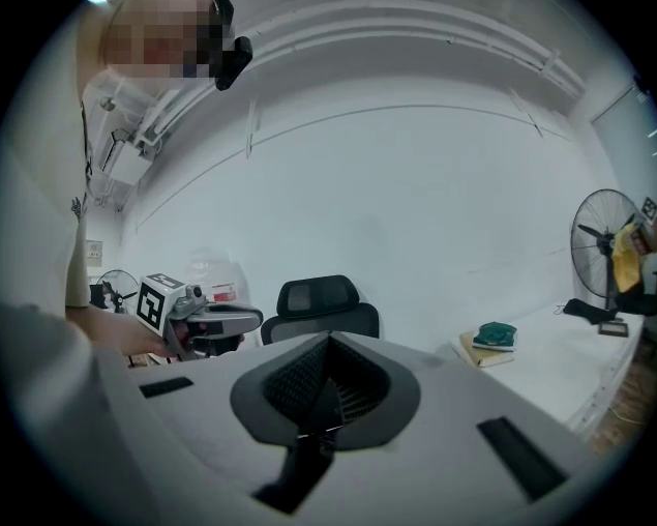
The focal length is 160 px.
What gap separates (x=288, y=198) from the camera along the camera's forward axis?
2.858 ft

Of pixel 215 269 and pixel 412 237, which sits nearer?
pixel 412 237

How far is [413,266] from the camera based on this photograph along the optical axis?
2.332ft

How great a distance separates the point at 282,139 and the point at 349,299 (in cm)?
112.4

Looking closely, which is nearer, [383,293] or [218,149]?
[383,293]

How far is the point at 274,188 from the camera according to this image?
894 millimetres

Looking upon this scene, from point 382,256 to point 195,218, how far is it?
1.493m

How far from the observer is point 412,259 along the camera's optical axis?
0.713 m

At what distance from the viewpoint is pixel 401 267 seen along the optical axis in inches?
28.51

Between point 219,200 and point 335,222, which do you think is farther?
point 219,200

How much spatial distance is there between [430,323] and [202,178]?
6.604 feet

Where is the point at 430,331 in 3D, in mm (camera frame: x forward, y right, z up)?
(680, 521, -355)

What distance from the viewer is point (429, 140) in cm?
68.0

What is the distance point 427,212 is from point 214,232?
54.88 inches

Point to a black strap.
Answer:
[296,468]

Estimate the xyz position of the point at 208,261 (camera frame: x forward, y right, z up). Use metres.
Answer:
(0.770, -0.688, 0.006)

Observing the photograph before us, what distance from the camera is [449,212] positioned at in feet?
2.189

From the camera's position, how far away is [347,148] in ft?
2.601
